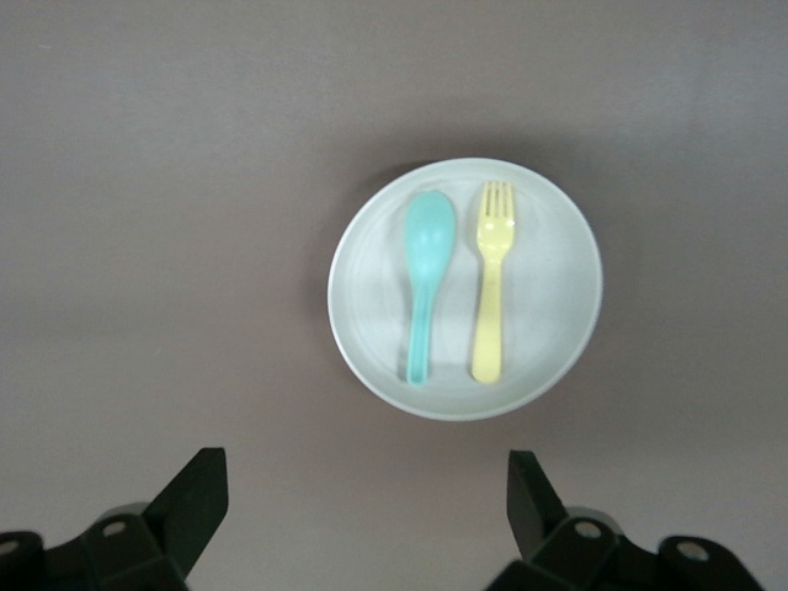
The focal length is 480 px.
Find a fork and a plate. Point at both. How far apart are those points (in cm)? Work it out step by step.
Fork: at (496, 212), depth ~ 33.6 cm
Plate: at (550, 296), depth ~ 36.7 cm
Offset in the image plane ~ 7.6 cm
Depth offset = 36.7 - 33.6 = 3.1 cm
Total distance = sqrt(offset in the image plane**2 + depth offset**2) = sqrt(7.6**2 + 3.1**2) = 8.2 cm
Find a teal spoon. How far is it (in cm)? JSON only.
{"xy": [431, 222], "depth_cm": 32.8}
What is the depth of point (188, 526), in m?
0.12
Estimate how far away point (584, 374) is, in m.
0.40
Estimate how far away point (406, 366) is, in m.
0.38
